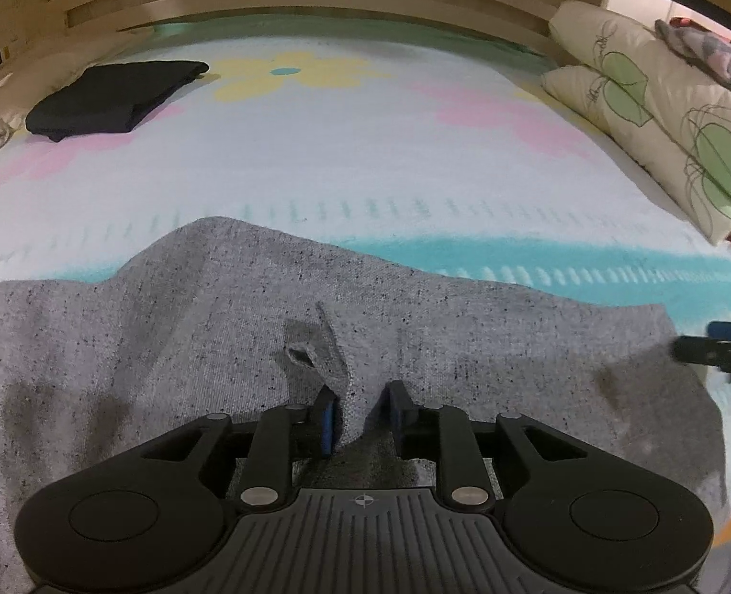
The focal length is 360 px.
Q1. How far apart, point to point, are the point at (120,427) and the grey cloth near (336,358)? A rough figure will do. Don't use digits. (Use "absent" if it's out of view.)
A1. four inches

Q2. Which one is farther, camera-wise: the point at (412,172) or the point at (477,29)?
A2. the point at (477,29)

Q3. Find the bed sheet and give the pixel. (Use "absent" if it's out of view.)
A3. (319,157)

Q4. Is the point at (484,16) or is the point at (326,98) the farther one from the camera?
A4. the point at (484,16)

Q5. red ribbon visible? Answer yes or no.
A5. no

Q6. Where in the image can you see a folded black garment? (Use "absent" if it's out of view.)
A6. (113,98)

